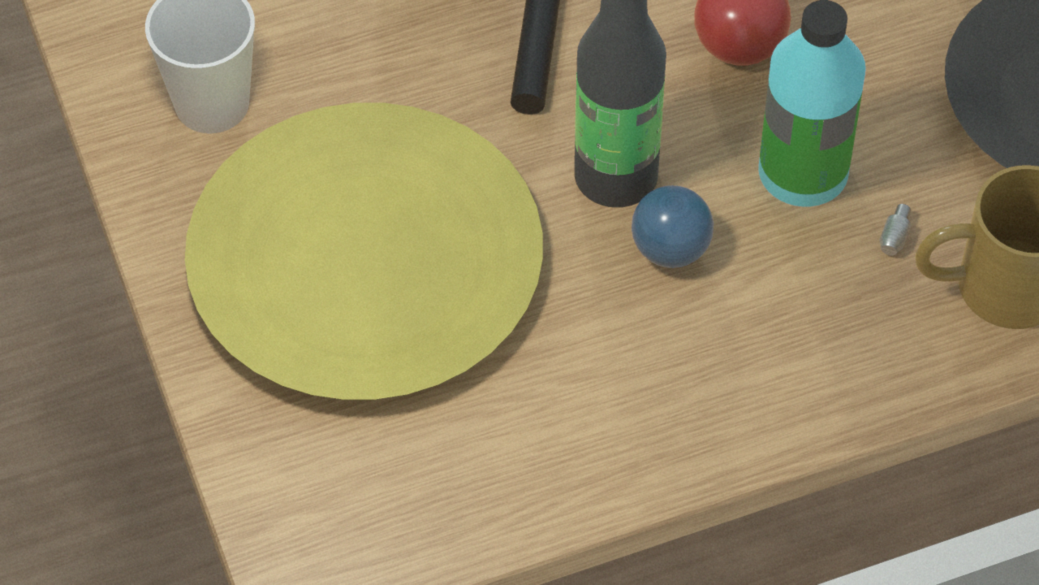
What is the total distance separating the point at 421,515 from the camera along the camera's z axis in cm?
186.3

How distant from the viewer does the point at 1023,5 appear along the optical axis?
2075mm

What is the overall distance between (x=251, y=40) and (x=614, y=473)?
397mm

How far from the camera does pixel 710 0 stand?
2.027 m

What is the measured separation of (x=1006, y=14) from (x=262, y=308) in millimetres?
589

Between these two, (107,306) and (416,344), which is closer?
(416,344)

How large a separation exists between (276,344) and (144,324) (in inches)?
3.78

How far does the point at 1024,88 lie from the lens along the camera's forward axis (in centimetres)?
204.9

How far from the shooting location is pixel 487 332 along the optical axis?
192.0 centimetres

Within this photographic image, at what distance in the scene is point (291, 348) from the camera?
1921mm

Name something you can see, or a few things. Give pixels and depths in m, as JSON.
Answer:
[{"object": "bottle", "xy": [812, 109], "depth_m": 1.902}, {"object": "mug", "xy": [987, 262], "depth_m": 1.895}]

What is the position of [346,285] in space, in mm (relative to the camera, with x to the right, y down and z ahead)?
(-120, -5, 1957)

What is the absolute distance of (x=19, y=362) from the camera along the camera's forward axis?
108.07 inches

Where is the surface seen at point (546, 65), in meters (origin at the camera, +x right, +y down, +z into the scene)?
(0.020, -0.164, 2.041)

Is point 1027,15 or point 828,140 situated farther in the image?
point 1027,15

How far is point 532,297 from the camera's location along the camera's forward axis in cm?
195.6

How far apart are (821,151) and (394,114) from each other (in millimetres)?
307

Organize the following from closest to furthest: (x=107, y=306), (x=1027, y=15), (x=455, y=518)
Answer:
(x=455, y=518)
(x=1027, y=15)
(x=107, y=306)
